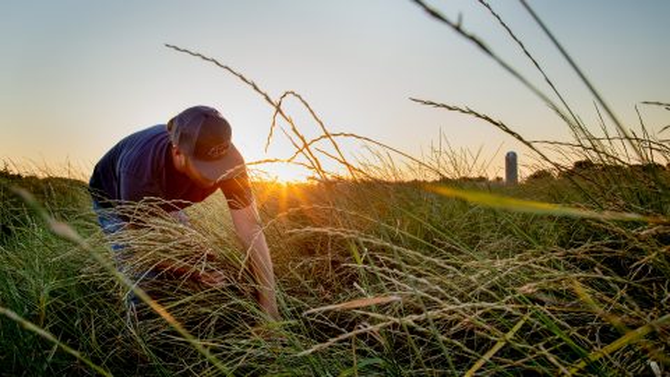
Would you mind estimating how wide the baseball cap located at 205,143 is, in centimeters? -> 15.4 cm
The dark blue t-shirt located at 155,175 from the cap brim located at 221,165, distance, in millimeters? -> 198 mm
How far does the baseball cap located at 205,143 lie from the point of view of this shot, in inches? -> 85.7 in
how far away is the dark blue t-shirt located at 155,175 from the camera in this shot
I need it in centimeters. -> 220.4 cm
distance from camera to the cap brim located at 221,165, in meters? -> 2.220 m
